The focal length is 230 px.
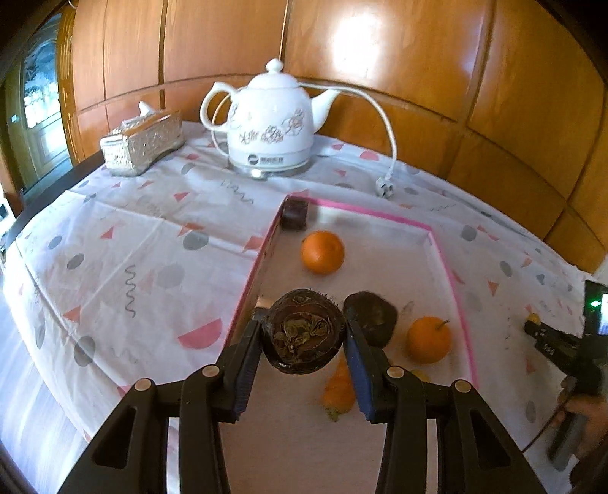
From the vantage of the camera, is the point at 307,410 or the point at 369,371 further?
the point at 307,410

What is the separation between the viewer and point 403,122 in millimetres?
369

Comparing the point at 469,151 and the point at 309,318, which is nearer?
the point at 309,318

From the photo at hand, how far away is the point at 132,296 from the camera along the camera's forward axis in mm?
180

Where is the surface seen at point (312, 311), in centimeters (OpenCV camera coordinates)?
(0.5, 2.3, 11.1)

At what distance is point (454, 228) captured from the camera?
0.31 meters

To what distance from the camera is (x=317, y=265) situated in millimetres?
204

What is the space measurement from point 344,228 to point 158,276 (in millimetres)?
214

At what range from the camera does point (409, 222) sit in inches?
10.27

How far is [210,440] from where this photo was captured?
42mm

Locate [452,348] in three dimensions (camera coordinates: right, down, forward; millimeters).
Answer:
(135, 76, 169)

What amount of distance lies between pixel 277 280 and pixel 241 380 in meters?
0.14

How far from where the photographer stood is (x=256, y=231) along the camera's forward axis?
257 mm

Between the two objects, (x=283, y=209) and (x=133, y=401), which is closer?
(x=133, y=401)

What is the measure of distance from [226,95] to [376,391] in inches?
23.88

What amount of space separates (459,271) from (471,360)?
0.15 meters

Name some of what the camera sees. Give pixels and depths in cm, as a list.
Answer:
- pink-rimmed tray (418, 279): 23.2 cm
- dark brown round fruit (303, 331): 10.4 cm
- silver tissue box (143, 143): 32.9 cm
- dark block (293, 214): 24.2 cm
- white electric kettle (270, 125): 29.2 cm
- carrot (339, 388): 13.4 cm

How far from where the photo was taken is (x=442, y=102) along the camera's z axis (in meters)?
0.31
